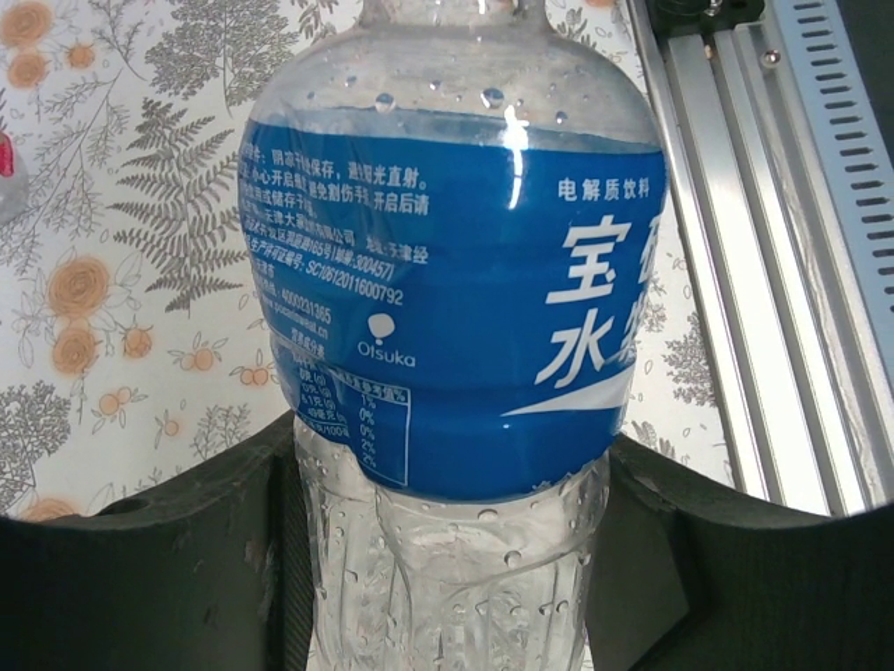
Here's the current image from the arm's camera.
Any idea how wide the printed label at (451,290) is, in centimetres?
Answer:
5.3 centimetres.
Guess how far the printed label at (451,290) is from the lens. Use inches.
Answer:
2.4 inches.
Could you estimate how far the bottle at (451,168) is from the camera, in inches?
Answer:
2.2 inches.
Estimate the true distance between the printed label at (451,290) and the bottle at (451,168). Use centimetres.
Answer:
1.3 centimetres.
